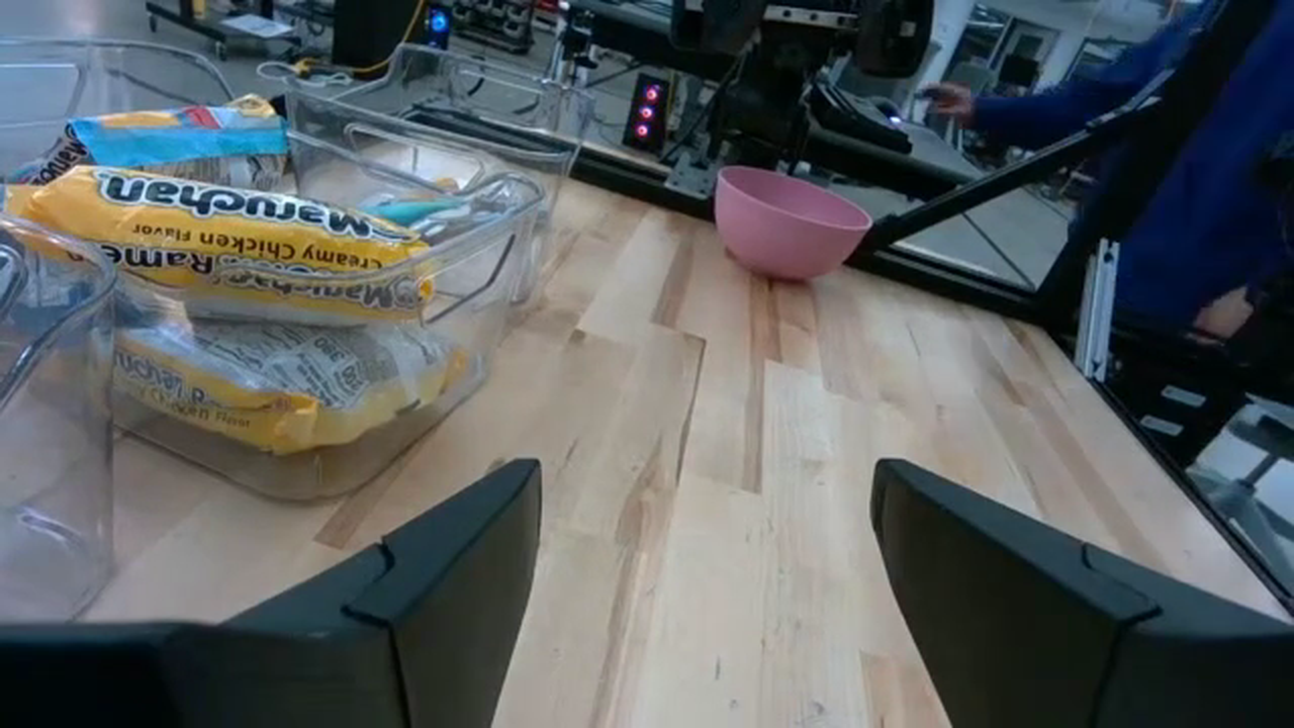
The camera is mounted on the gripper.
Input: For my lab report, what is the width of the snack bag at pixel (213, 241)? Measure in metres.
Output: 0.046 metres
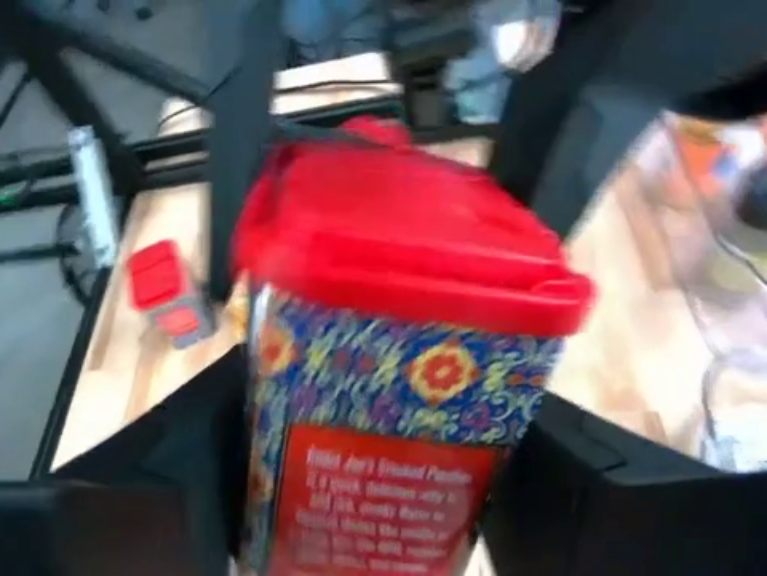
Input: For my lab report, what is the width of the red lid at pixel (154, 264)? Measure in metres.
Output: 0.045 metres
